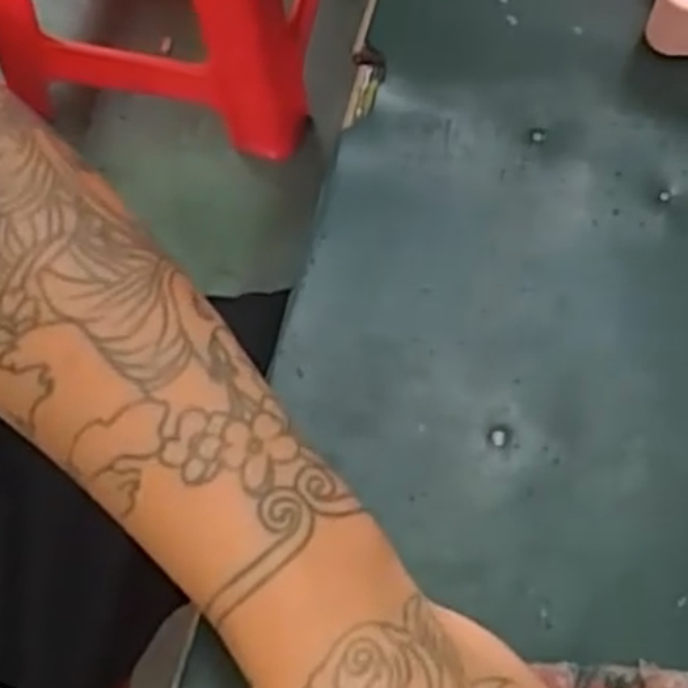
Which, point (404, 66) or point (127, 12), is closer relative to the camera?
point (404, 66)

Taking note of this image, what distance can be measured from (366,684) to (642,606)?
0.14 m

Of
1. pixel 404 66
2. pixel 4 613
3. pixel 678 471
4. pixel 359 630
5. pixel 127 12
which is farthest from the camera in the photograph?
pixel 127 12

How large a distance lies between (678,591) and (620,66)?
22.5 centimetres

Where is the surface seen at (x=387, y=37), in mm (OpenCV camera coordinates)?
(19, -138, 435)

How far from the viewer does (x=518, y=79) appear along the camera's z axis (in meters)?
0.43

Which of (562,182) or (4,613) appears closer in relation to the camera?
(562,182)

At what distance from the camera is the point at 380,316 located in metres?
0.41

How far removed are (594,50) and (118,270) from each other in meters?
0.24

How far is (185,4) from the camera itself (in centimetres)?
123.0

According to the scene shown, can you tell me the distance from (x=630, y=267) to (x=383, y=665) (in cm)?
20.3

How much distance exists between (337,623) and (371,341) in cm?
14.2

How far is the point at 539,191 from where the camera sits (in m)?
0.42

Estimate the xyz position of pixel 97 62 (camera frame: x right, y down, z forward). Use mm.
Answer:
(-260, -300, 1051)

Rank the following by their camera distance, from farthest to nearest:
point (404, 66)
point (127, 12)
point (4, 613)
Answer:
1. point (127, 12)
2. point (4, 613)
3. point (404, 66)

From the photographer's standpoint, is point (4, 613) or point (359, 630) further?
point (4, 613)

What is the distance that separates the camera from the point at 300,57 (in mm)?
1088

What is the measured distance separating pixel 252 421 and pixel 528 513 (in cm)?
12.5

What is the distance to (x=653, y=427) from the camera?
1.293ft

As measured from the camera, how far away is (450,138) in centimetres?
42.4

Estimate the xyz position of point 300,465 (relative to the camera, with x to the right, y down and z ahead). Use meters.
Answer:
(-0.013, 0.037, 0.319)

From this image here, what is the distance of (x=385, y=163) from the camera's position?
423 mm

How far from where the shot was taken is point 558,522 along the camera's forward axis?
38.3 centimetres
